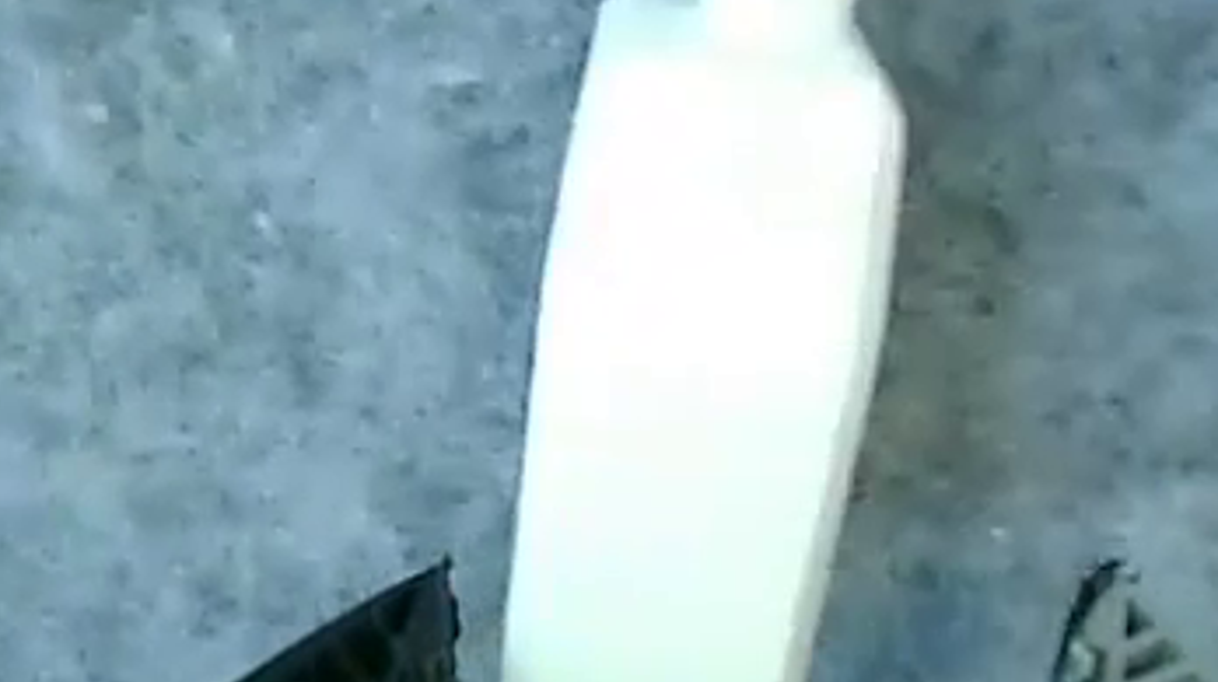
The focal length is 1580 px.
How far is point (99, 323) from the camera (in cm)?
13.2
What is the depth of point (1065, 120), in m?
0.117
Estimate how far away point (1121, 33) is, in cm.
11.4
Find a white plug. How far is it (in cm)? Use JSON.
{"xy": [698, 368], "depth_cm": 10.2}
